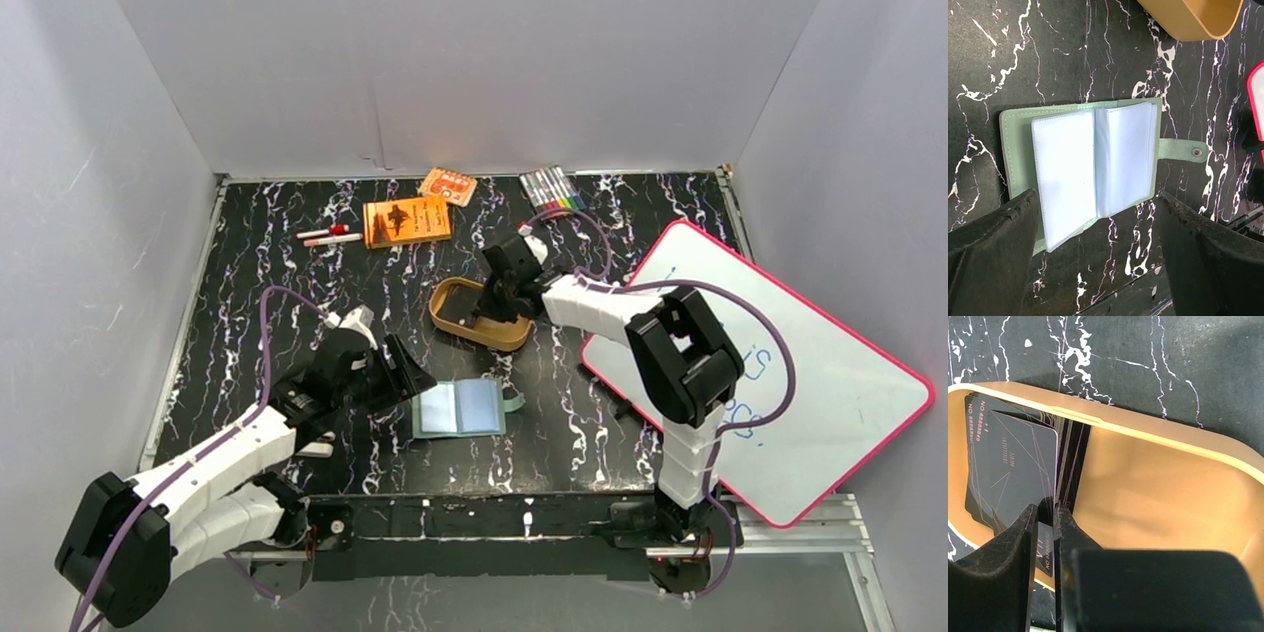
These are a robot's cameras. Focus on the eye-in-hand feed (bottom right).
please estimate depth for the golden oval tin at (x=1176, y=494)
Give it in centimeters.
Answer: The golden oval tin at (x=1176, y=494) has a depth from the camera of 15.9 cm.
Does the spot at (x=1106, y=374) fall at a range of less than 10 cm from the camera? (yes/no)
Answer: no
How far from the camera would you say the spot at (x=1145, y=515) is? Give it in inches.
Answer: The distance from the camera to the spot at (x=1145, y=515) is 6.7 in.
